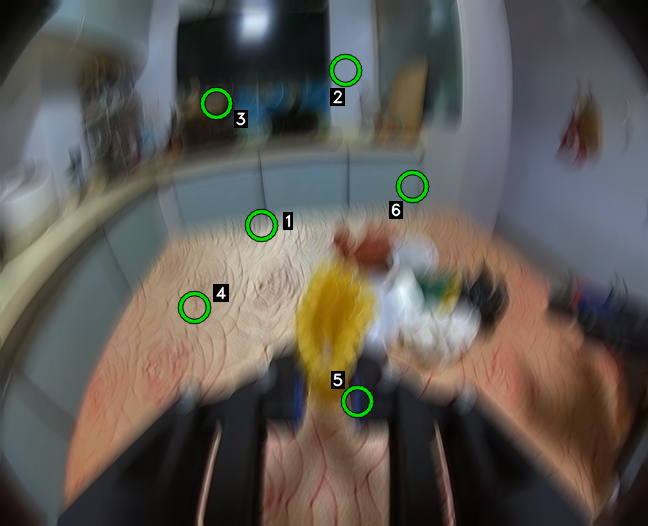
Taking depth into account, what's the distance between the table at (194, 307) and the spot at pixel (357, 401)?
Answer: 0.275 metres
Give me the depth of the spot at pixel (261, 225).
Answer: 0.469 metres
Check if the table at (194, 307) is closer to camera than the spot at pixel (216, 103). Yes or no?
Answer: Yes
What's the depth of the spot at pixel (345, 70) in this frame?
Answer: 1.155 metres
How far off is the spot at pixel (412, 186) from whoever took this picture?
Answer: 1.102 metres
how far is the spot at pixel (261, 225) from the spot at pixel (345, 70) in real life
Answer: 1.337 metres
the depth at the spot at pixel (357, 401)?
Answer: 0.070 metres
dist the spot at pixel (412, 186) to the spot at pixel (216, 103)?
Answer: 0.985 metres
